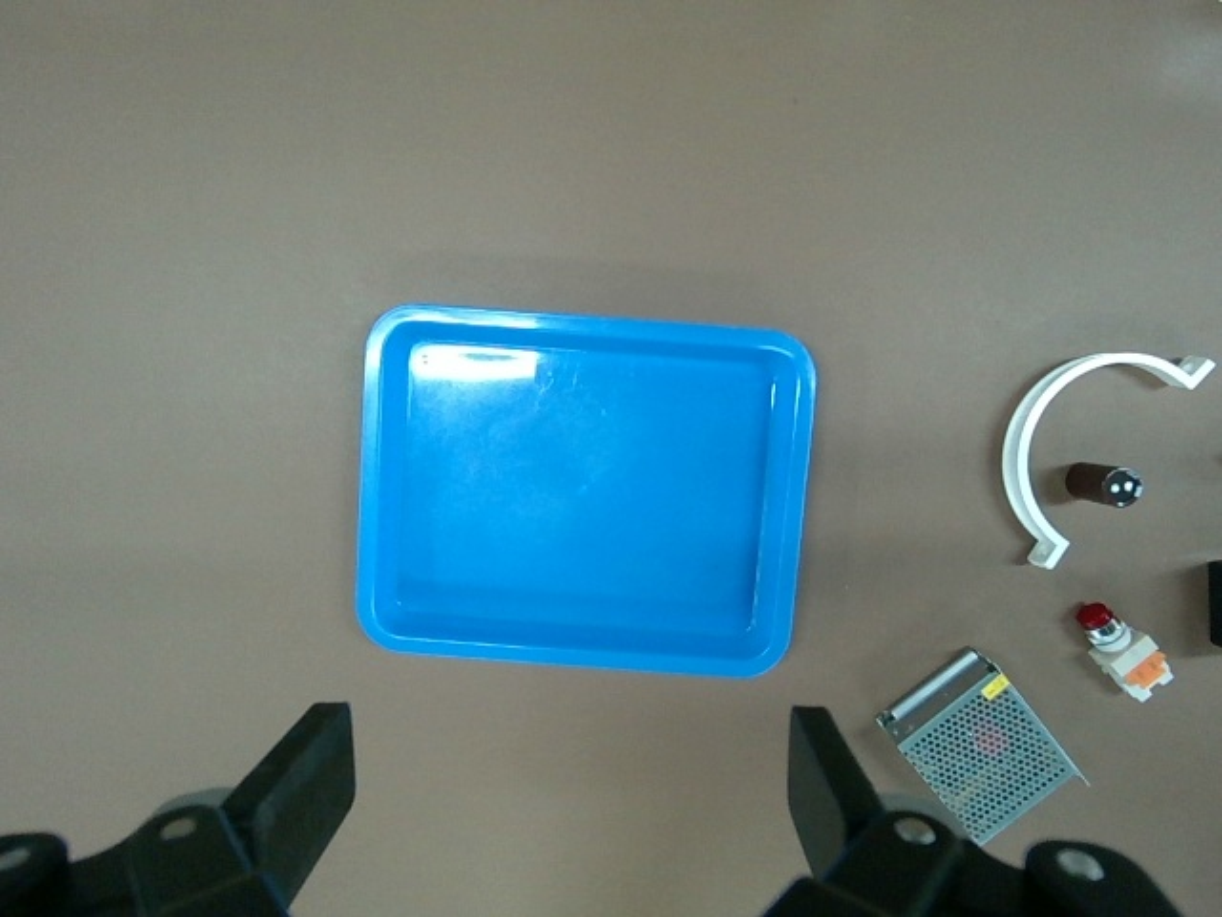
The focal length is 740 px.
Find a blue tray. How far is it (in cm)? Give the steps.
Location: (583, 486)
Edge pixels: (362, 475), (802, 506)
Apparent span = √((802 - 362)² + (506 - 475)²) = 441 px
Actual span ≈ 33.2 cm
Distance from the camera = focal length × actual span / apparent span = 740 × 33.2 / 441 = 55.7 cm
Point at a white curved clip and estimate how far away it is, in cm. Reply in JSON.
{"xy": [1180, 373], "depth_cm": 55.6}
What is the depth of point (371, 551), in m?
0.56
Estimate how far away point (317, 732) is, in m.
0.14
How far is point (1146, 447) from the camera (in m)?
0.59
